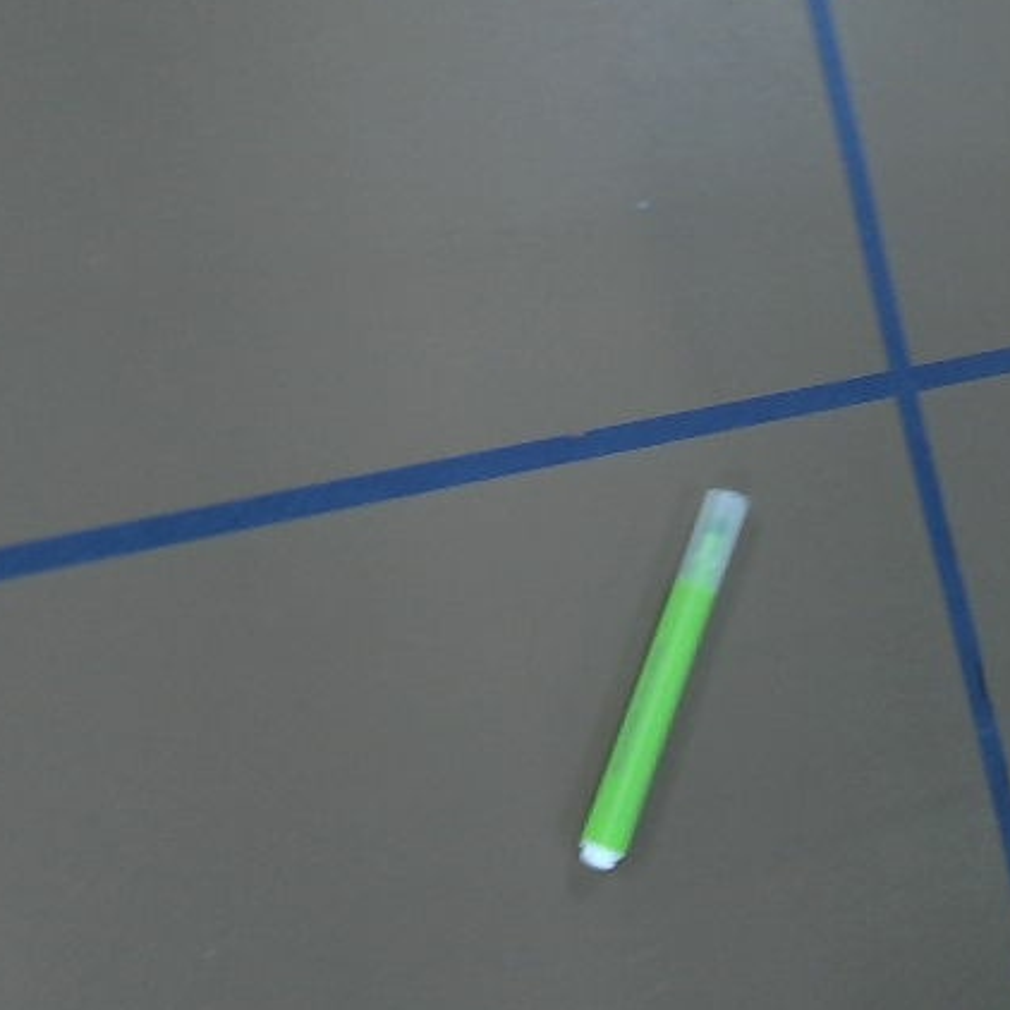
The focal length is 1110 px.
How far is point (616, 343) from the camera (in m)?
0.404
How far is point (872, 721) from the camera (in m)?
0.415
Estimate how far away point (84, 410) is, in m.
0.353
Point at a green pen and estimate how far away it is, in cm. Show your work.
Location: (688, 609)
Edge pixels: (596, 867), (727, 492)
Size in pixels = √((727 − 596)² + (867 − 492)²) = 397 px
Real size ≈ 13.8 cm
Depth = focal length × real size ÷ size in pixels = 1110 × 13.8 ÷ 397 = 38.6 cm
